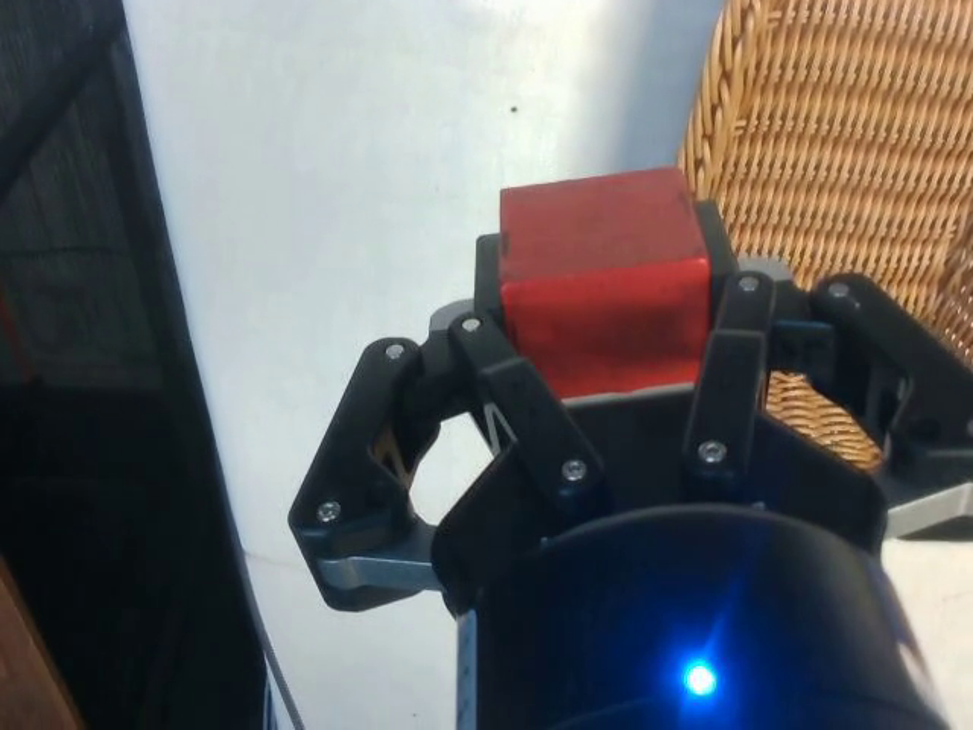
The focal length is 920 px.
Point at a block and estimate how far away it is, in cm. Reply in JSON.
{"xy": [605, 280], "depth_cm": 18.2}
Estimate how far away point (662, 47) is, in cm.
40.4
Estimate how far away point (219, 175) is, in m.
0.45
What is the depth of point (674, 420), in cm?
14.9
